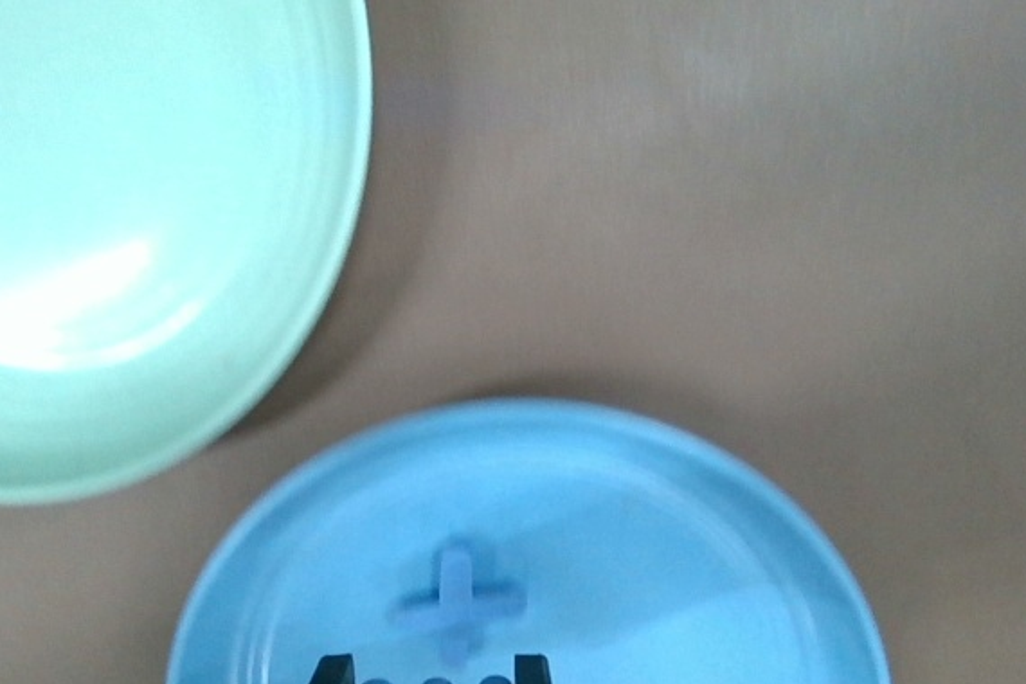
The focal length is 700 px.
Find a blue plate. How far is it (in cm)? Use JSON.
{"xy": [465, 539], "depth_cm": 19.6}
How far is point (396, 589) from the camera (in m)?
0.202
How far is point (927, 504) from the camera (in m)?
0.197
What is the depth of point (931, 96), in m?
0.173
